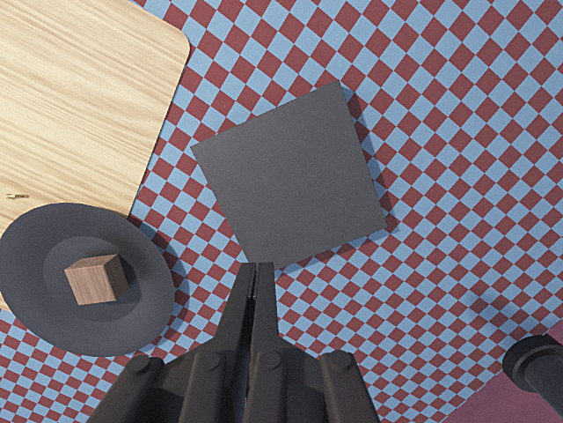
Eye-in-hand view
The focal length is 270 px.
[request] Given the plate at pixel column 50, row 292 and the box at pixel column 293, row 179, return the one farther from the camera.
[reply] The plate
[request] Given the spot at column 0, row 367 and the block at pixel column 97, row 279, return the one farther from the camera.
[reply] The spot at column 0, row 367
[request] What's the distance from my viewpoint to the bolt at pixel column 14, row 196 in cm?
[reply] 33 centimeters
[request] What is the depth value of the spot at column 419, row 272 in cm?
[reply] 38 centimeters
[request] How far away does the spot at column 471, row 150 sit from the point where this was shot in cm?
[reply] 33 centimeters
